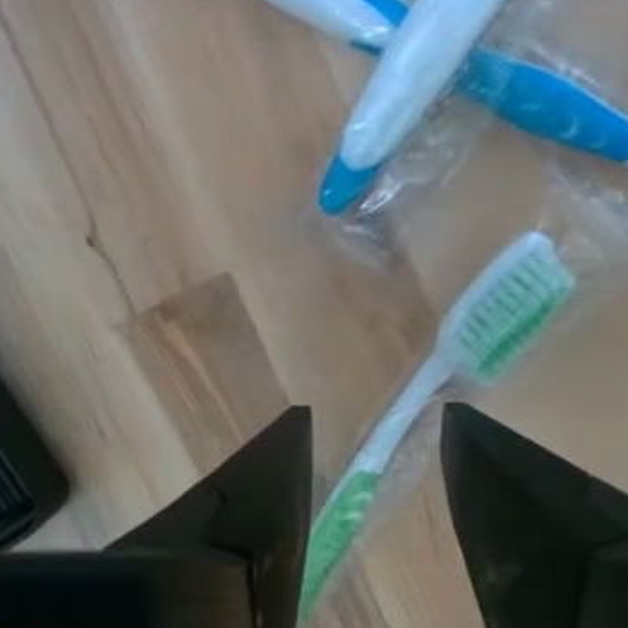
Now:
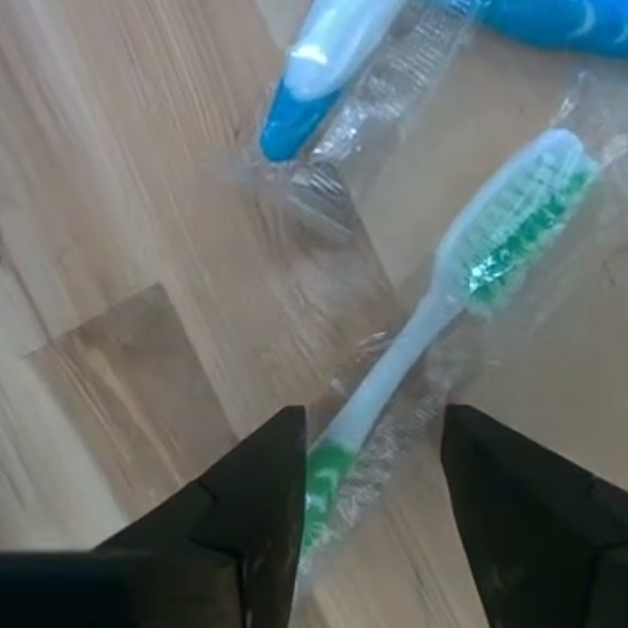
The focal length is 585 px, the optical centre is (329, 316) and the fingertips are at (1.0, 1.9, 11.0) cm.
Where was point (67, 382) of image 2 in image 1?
[148, 349]
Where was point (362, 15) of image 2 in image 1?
[403, 108]
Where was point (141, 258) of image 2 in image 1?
[213, 251]
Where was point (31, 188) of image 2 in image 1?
[121, 184]
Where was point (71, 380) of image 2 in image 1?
[151, 348]
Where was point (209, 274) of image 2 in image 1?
[272, 272]
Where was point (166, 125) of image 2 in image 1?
[241, 144]
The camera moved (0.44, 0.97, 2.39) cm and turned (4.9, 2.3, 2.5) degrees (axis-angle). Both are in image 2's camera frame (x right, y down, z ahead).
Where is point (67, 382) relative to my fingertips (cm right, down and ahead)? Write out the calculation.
In image 1: (148, 349)
Lens distortion: small
Without the rotation = (148, 349) rotated by (-4.9, -2.3, -2.5) degrees = (123, 409)
Disparity in x = 123 - 67 = 56 px
Pixels from centre = 123 - 329 = -206 px
Depth = (focal length × move right - pixels from centre × move ahead) / disparity = (585 × 0.44 - (-206) × 2.39) / 56 = (257.4 - (-492.34)) / 56 = 749.74 / 56 = 13.4 cm
Right of the camera = (x - centre x) × depth / focal length = (67 - 329) × 13.4 / 585 = -6.0 cm
Down from the camera = (y - centre y) × depth / focal length = (382 - 316) × 13.4 / 585 = 1.5 cm
Offset = (right, down, depth) - fingertips = (-6.0, 1.5, 13.4) - (1.0, 1.9, 11.0) = (-7.0, -0.4, 2.4) cm
Is that point where the fingertips would close? no
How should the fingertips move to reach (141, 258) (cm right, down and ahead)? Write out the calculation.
In image 1: (213, 251)
Lens distortion: small
Without the rotation = (213, 251) rotated by (-4.9, -2.3, -2.5) degrees = (187, 307)
Disparity in y = 307 - 258 = 49 px
Pixels from centre = 307 - 316 = -9 px
Depth = (focal length × move down - pixels from centre × move ahead) / disparity = (585 × 0.97 - (-9) × 2.39) / 49 = (567.45 - (-21.51)) / 49 = 588.96 / 49 = 12.0 cm
Right of the camera = (x - centre x) × depth / focal length = (141 - 329) × 12.0 / 585 = -3.9 cm
Down from the camera = (y - centre y) × depth / focal length = (258 - 316) × 12.0 / 585 = -1.2 cm
Offset = (right, down, depth) - fingertips = (-3.9, -1.2, 12.0) - (1.0, 1.9, 11.0) = (-4.9, -3.1, 1.0) cm
Is that point where the fingertips would close? no
